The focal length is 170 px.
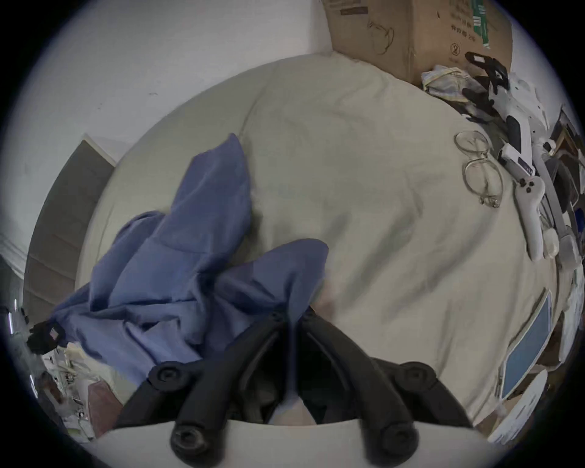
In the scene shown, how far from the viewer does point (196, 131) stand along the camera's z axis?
1.062ft

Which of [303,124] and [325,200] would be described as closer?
[325,200]

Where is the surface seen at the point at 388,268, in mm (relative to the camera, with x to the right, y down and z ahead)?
(78, 28, 125)

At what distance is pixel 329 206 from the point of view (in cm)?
15.9

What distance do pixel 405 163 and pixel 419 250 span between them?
4.03 inches

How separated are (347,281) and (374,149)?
155 mm

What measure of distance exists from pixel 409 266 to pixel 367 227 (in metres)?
0.05

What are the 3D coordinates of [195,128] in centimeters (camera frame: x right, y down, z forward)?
(-24.3, -26.6, 33.7)

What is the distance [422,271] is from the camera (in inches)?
4.55

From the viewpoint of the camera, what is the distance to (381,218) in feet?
0.47

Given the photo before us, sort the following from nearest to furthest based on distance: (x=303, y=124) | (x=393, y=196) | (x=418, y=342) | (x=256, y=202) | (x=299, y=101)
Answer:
1. (x=418, y=342)
2. (x=393, y=196)
3. (x=256, y=202)
4. (x=303, y=124)
5. (x=299, y=101)

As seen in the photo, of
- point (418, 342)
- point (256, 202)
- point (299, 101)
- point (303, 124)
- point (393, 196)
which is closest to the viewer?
point (418, 342)

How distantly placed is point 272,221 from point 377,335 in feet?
0.45

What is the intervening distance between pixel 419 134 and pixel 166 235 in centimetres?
35.8

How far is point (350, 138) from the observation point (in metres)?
0.19

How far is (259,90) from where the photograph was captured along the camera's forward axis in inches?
13.36

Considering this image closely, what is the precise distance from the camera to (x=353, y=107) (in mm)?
219

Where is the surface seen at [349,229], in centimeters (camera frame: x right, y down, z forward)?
(5.0, -0.4, 14.6)

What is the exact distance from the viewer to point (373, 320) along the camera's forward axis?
0.371 feet

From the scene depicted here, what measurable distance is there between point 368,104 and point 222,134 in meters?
0.27

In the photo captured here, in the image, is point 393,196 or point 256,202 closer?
point 393,196

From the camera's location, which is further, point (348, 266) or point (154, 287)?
point (154, 287)

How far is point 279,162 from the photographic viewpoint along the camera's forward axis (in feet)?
0.65
